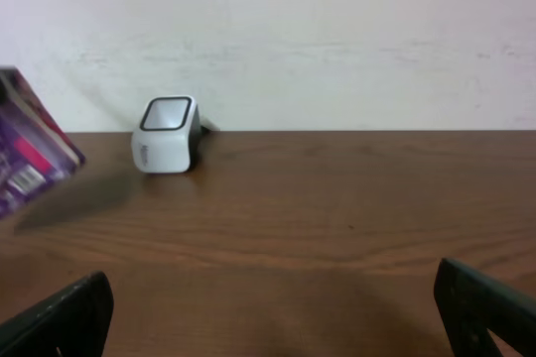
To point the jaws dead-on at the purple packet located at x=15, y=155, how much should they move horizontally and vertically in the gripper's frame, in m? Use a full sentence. To line the gripper up with the purple packet located at x=15, y=155 in its own frame, it should move 0.236 m left and 0.034 m down.
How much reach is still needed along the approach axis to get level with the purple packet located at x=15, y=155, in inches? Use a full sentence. The forward distance from the fingertips along the gripper's pointing direction to the purple packet located at x=15, y=155 is 8.2 in.
